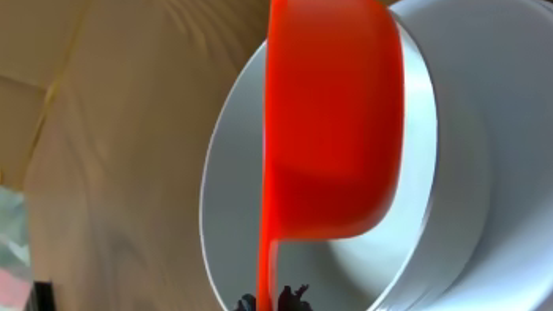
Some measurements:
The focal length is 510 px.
[request] Is the surface at 82,163 at less than 46 in from the camera? Return a boolean.
[reply] true
[request] Is the surface at 545,70 at less than 9 in from the camera? Return a boolean.
[reply] true
[request] Is the surface at 454,209 at less than 10 in from the camera? Return a boolean.
[reply] true
[request] Is the surface at 59,134 at less than 60 in from the camera? Return a boolean.
[reply] true
[request] Is the surface at 451,48 at less than 4 in from the camera? Return a boolean.
[reply] false
[request] Is the surface at 45,239 at less than 14 in from the camera? Return a boolean.
[reply] false
